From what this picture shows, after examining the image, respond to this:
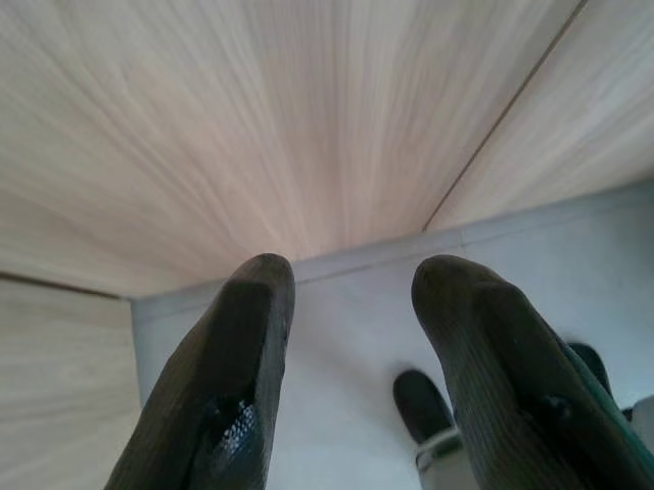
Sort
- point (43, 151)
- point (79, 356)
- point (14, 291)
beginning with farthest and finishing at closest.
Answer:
point (79, 356) > point (14, 291) > point (43, 151)

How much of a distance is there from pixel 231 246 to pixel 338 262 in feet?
0.74

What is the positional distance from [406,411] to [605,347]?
1.103 feet

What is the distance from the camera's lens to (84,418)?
1.583 ft

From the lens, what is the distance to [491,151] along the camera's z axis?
0.39m

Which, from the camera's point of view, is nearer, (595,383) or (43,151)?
(595,383)

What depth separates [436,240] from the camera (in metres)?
0.68

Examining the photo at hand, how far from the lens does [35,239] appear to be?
13.86 inches

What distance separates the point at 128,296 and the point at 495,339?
26.82 inches

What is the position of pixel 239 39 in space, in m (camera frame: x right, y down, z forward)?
(-0.041, -0.094, 0.187)

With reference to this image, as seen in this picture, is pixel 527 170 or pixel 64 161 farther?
pixel 527 170

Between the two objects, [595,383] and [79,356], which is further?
[79,356]

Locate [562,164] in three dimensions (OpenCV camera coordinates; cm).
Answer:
(27.4, -9.4, 47.7)

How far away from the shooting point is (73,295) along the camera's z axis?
51.2cm

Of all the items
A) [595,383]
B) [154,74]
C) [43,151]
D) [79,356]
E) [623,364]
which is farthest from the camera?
[623,364]

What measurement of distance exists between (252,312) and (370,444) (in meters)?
0.64

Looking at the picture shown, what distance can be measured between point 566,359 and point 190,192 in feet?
1.03

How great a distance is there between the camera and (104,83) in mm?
194

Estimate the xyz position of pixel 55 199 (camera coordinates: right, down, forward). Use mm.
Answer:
(-197, -32, 293)

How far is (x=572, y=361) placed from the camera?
63mm

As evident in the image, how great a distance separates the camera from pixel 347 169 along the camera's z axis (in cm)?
35.9

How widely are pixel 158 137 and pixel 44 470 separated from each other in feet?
1.24

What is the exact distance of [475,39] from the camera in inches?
8.78
